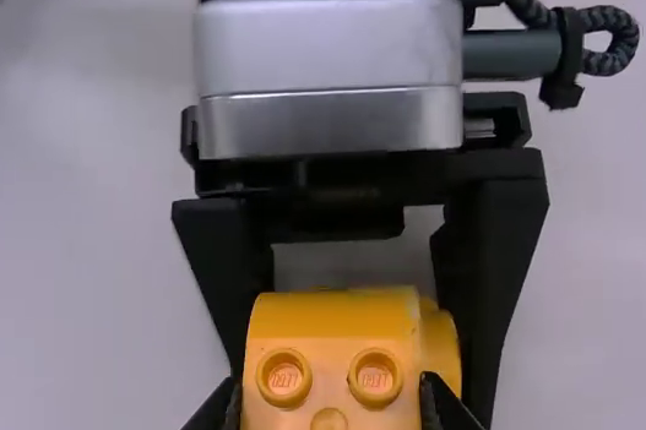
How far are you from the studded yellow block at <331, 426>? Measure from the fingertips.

0.9 centimetres.

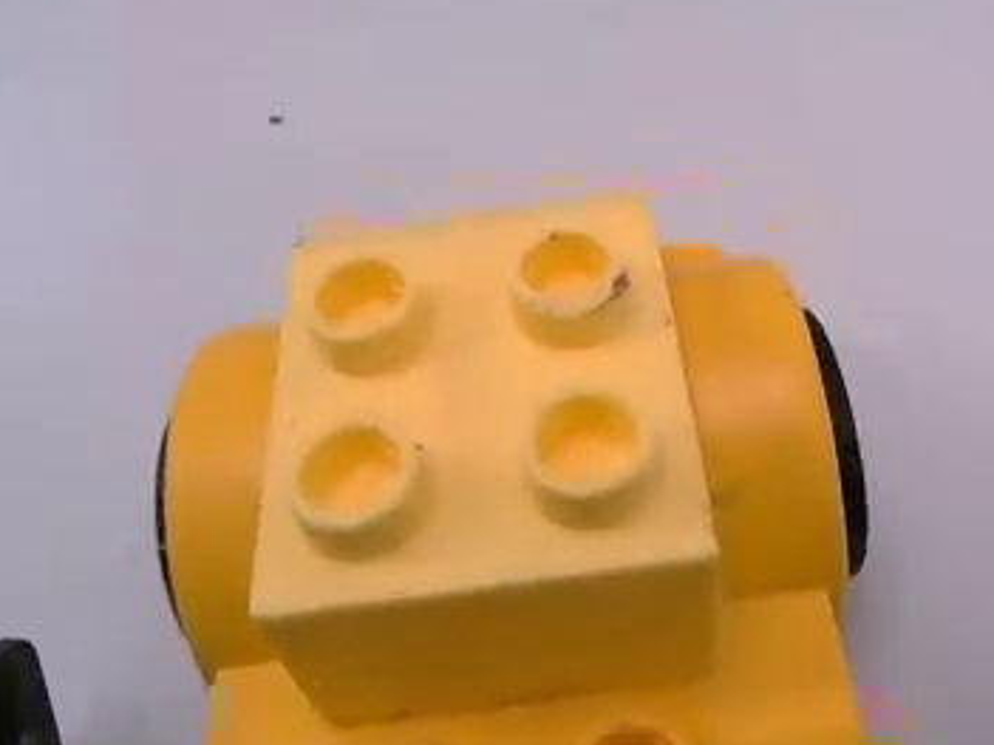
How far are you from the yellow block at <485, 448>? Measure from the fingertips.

3.0 centimetres.

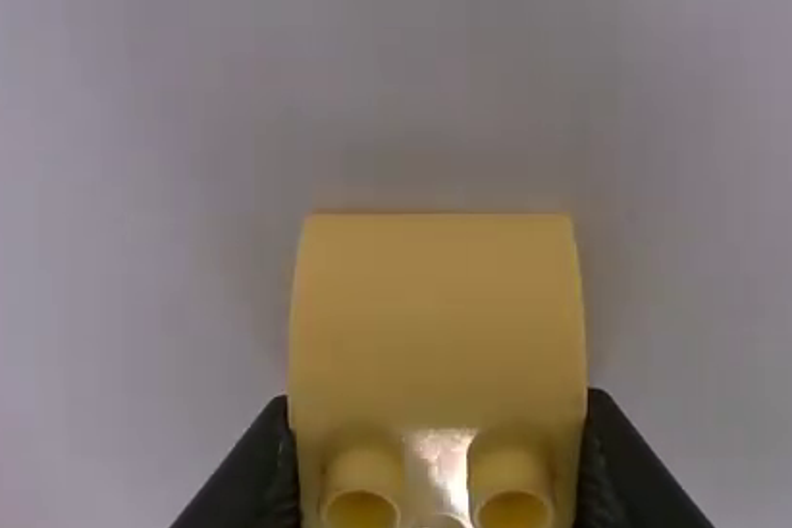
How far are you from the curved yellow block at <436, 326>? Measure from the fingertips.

2.2 centimetres.

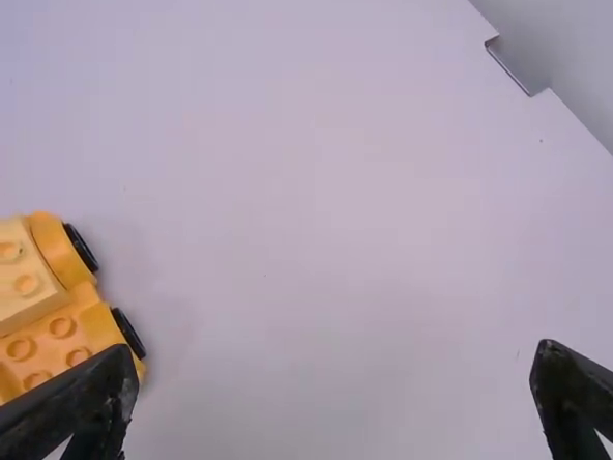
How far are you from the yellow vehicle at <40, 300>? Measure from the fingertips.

13.5 centimetres.

